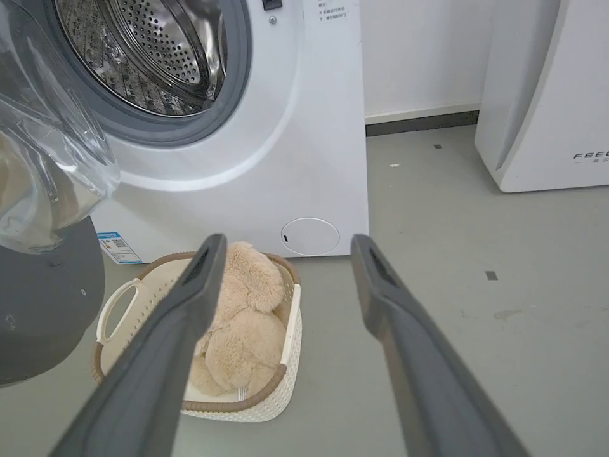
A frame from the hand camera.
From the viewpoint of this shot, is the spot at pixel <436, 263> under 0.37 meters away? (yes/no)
no

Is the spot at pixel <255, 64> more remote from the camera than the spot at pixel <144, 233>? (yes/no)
no

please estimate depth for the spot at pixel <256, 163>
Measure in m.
0.497 meters

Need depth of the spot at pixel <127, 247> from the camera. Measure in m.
0.686 meters

